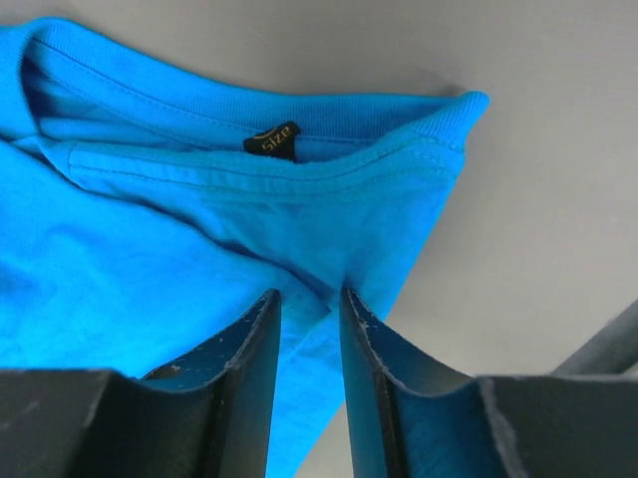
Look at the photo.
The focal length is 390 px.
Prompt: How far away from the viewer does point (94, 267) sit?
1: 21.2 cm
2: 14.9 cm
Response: 2

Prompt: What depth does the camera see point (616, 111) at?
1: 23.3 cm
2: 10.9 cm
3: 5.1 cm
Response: 2

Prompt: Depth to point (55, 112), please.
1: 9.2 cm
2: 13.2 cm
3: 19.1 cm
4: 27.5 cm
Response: 2

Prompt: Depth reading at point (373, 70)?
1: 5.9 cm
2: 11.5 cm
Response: 2

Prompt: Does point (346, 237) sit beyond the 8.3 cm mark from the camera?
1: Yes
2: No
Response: 1

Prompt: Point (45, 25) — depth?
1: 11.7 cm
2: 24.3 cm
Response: 1

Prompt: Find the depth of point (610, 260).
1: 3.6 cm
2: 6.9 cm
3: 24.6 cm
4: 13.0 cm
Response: 4

